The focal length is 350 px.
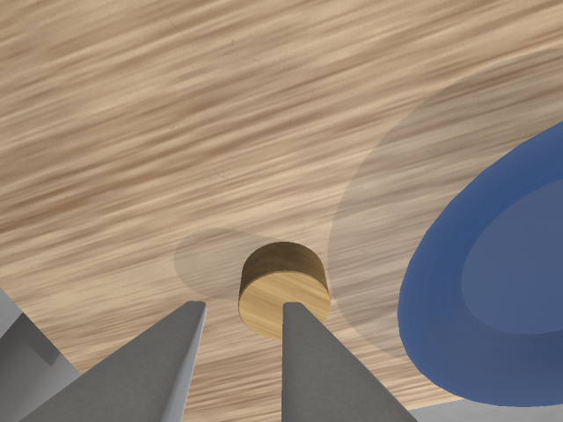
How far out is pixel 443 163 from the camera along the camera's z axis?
154 millimetres

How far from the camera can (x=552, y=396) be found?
201mm

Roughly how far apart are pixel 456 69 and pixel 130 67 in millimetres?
125

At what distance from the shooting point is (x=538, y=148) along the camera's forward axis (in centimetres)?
13.0

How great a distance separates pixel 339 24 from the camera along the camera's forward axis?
127 millimetres

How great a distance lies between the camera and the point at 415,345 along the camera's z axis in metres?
0.178

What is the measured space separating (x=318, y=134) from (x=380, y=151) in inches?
1.10

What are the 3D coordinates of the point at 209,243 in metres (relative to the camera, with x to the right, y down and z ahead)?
(-0.035, 0.016, 0.172)

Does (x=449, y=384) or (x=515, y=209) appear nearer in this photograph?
(x=515, y=209)

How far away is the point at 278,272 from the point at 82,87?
0.352 feet

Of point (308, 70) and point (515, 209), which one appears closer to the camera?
point (308, 70)

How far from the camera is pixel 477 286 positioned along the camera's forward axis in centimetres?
18.2

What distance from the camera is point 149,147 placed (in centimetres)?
14.8

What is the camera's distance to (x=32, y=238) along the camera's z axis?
0.552 feet

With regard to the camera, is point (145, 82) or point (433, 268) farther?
point (433, 268)

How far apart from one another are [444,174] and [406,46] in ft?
0.190

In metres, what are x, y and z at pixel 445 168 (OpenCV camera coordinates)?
(0.072, -0.019, 0.155)
